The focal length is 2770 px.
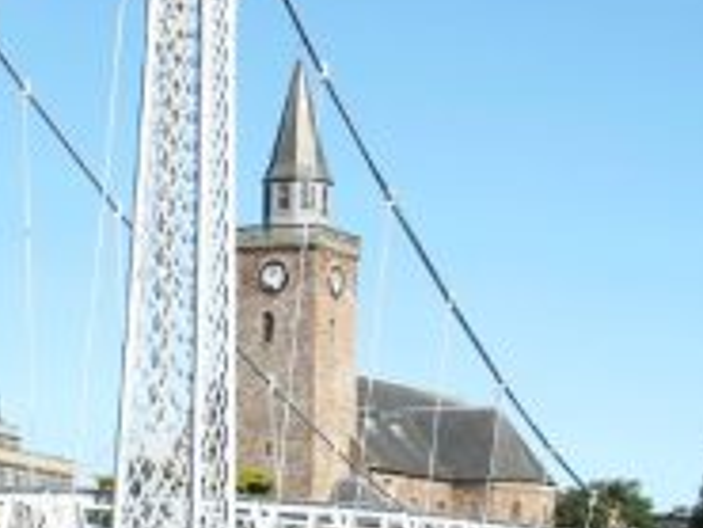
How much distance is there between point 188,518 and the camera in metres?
30.8

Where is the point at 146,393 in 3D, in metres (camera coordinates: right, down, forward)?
(-2.27, 1.43, 30.78)

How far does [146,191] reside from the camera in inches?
1204

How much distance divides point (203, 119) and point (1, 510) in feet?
15.8

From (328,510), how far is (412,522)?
10.5 ft

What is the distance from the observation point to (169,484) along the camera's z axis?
3095 centimetres

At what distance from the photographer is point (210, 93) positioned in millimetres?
31024

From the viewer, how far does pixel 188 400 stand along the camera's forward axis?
3078cm

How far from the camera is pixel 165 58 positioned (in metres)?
31.1

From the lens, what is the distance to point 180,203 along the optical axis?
3086cm

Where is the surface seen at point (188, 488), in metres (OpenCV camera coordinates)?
(-1.81, 2.48, 30.82)

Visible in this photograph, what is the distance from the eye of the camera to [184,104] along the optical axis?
31.0m

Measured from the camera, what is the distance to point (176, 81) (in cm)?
3107

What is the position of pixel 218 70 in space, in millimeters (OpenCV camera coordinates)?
(-1500, -2188, 31297)
